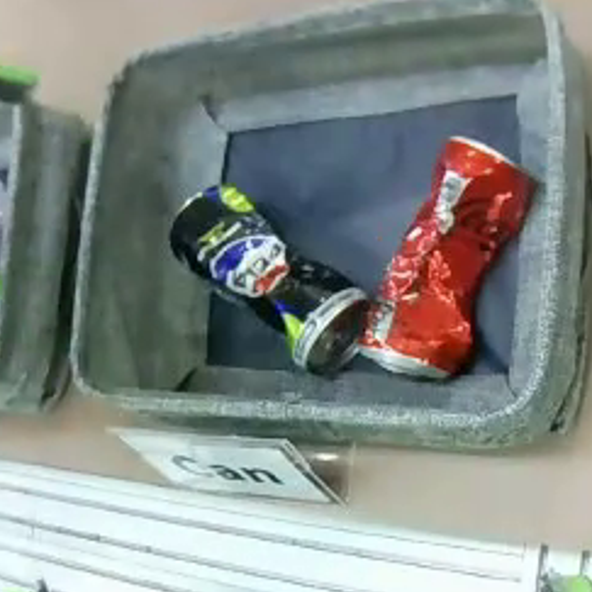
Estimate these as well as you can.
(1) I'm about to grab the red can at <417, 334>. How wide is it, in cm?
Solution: 4.8
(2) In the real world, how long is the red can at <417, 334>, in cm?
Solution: 12.8
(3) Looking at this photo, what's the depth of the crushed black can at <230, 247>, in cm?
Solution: 51.7
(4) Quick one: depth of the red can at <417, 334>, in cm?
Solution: 46.4
